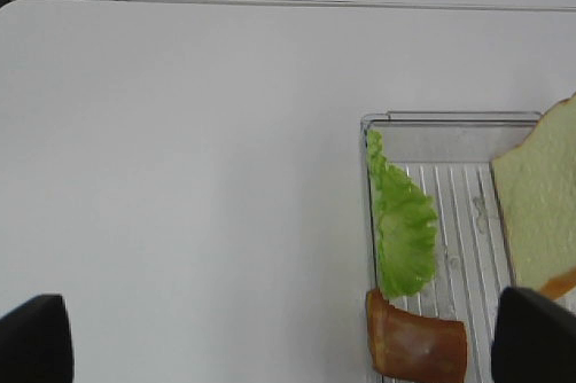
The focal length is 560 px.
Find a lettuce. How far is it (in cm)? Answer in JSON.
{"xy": [404, 216], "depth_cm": 40.8}
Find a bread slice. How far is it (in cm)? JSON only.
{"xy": [573, 187], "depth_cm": 33.5}
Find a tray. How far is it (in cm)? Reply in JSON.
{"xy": [445, 149], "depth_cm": 43.0}
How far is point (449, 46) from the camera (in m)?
0.494
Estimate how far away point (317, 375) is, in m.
0.367
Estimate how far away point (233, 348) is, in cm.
37.5
